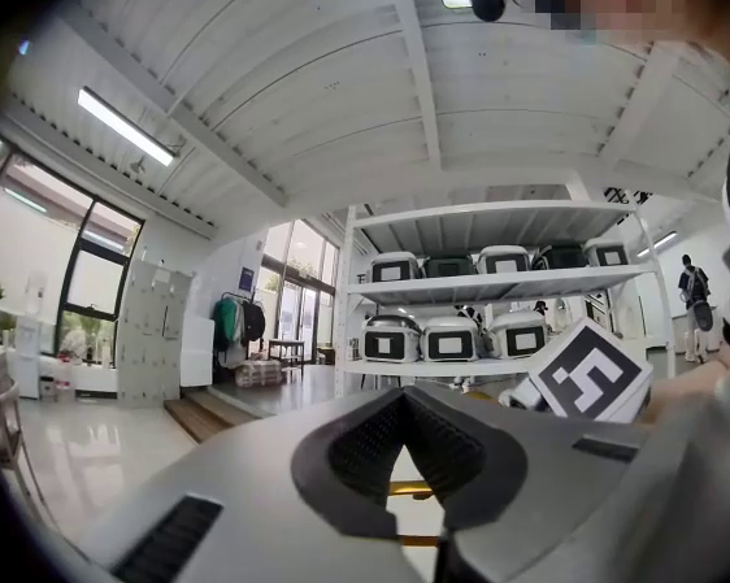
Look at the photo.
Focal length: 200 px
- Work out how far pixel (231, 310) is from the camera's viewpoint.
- About 2.98 metres.
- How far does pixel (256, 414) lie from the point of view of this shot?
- About 1.88 metres.
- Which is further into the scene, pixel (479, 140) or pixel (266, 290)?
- Pixel (266, 290).
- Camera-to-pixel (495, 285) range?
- About 0.83 metres.
